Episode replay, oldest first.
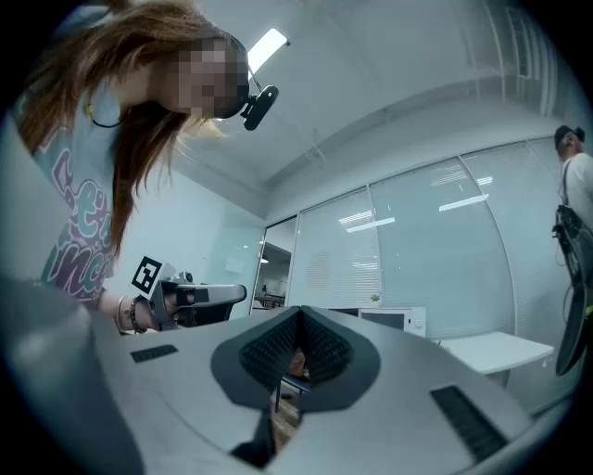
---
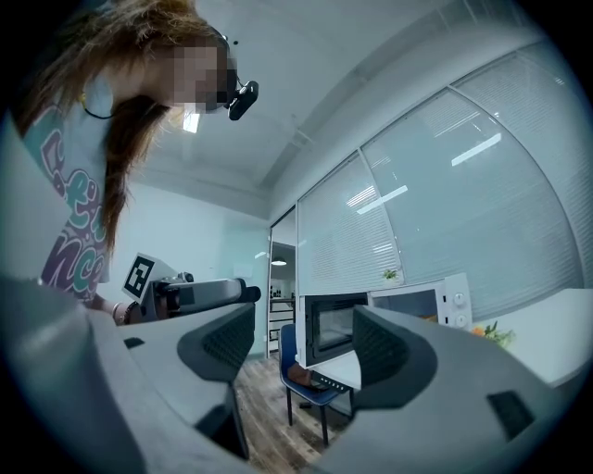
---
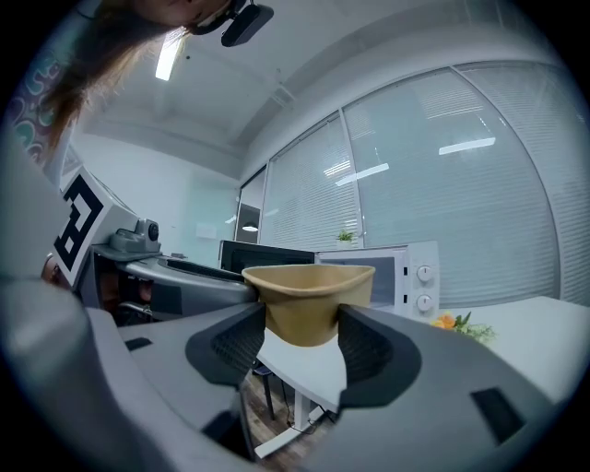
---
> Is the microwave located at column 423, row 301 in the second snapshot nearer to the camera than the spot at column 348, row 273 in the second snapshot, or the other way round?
the microwave located at column 423, row 301 in the second snapshot
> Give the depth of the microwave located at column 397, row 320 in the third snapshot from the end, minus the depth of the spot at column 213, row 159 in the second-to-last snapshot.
-1.60 meters
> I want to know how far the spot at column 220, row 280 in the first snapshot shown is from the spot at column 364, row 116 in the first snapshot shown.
3.21 meters
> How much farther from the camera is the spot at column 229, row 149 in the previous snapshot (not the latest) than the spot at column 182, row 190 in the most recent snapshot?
0.50 meters
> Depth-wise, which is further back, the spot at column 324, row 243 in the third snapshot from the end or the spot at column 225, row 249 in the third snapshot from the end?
the spot at column 225, row 249 in the third snapshot from the end
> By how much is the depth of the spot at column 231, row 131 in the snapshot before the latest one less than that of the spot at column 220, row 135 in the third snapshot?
0.29 meters
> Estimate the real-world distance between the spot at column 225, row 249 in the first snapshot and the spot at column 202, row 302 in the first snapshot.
2.18 meters
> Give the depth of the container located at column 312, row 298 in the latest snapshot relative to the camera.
0.10 meters
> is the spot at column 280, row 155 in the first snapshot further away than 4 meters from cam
no
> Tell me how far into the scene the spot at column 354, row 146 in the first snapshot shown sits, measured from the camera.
1.86 meters
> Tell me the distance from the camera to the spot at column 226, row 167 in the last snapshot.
2.20 meters
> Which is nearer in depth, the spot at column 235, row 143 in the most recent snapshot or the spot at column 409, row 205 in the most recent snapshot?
the spot at column 409, row 205 in the most recent snapshot
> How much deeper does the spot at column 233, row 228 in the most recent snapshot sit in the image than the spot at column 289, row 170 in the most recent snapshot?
0.79 meters
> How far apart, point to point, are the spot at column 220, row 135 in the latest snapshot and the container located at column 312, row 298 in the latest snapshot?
3.24 meters
